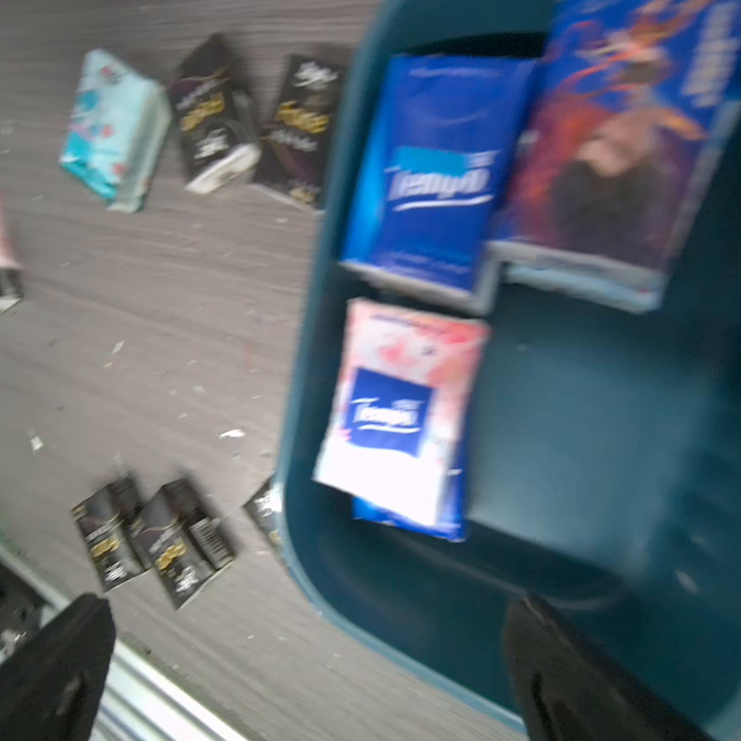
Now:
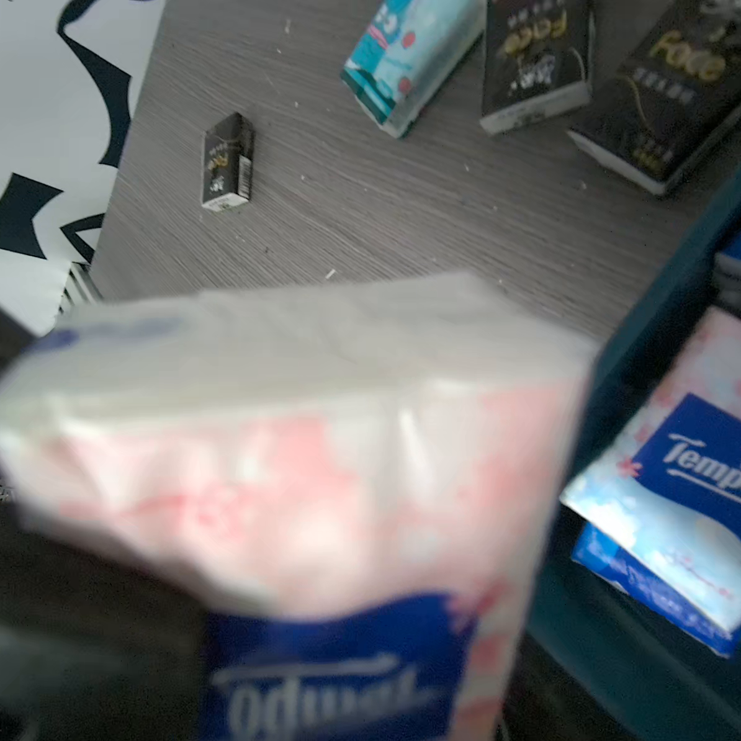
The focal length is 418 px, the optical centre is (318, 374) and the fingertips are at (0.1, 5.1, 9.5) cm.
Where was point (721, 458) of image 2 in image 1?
[385, 405]
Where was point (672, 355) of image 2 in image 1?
[342, 341]
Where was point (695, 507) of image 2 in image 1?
[385, 447]
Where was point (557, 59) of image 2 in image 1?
[226, 129]
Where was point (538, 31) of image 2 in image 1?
[205, 110]
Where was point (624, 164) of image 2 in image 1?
[293, 201]
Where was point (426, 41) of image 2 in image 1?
[122, 129]
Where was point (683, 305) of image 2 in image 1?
[341, 301]
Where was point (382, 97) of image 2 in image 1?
[103, 182]
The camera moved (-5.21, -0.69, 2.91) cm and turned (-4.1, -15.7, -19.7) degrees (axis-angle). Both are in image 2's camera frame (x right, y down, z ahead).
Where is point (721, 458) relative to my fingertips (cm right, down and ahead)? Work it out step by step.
Match in image 1: (385, 405)
Lens distortion: small
Without the rotation = (385, 405) rotated by (4.1, 15.7, 19.7) degrees = (497, 420)
Shift in x = 497 - 721 = -224 px
Pixels from centre = 497 - 318 = 179 px
Depth = (focal length * move right - pixels from centre * move ahead) / shift = (418 * (-5.21) - 179 * 2.91) / (-224) = (-2177.78 - 520.89) / (-224) = -2698.67 / (-224) = 12.0 cm
Right of the camera = (x - centre x) * depth / focal length = (721 - 318) * 12.0 / 418 = 11.6 cm
Down from the camera = (y - centre y) * depth / focal length = (458 - 374) * 12.0 / 418 = 2.4 cm
Offset = (right, down, depth) - fingertips = (11.6, 2.4, 12.0) - (0.1, 5.1, 9.5) = (11.5, -2.7, 2.5) cm
Between the fingers? no
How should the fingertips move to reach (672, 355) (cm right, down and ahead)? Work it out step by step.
Match in image 1: (342, 341)
Lens distortion: small
Without the rotation = (342, 341) rotated by (4.1, 15.7, 19.7) degrees = (476, 339)
Shift in x = 476 - 672 = -196 px
Pixels from centre = 476 - 318 = 158 px
Depth = (focal length * move right - pixels from centre * move ahead) / shift = (418 * (-5.21) - 158 * 2.91) / (-196) = (-2177.78 - 459.78) / (-196) = -2637.56 / (-196) = 13.5 cm
Right of the camera = (x - centre x) * depth / focal length = (672 - 318) * 13.5 / 418 = 11.4 cm
Down from the camera = (y - centre y) * depth / focal length = (355 - 374) * 13.5 / 418 = -0.6 cm
Offset = (right, down, depth) - fingertips = (11.4, -0.6, 13.5) - (0.1, 5.1, 9.5) = (11.3, -5.7, 4.0) cm
Between the fingers? no
